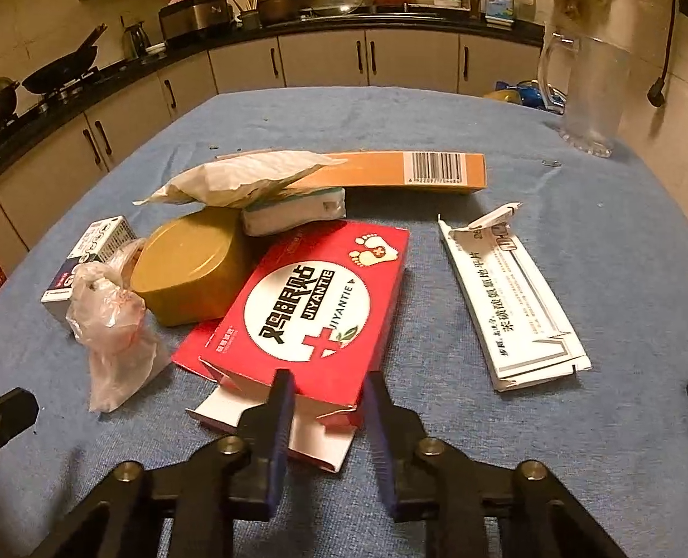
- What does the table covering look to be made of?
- It looks like woven fabric.
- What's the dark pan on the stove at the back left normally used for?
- It's used for frying or stir-frying food.
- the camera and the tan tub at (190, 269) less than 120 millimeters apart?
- no
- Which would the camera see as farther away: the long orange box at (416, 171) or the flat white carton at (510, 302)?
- the long orange box
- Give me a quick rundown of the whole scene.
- A cluster of small boxes and packets, a yellow-brown tub and a knotted bag sit on a blue cloth-covered table, with a clear mug-like vessel toward the back right. Black gripper fingers come in from the bottom edge. Behind the table is a kitchen with pale cabinets and a dark countertop.
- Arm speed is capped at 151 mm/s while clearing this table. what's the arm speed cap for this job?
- 151 mm/s
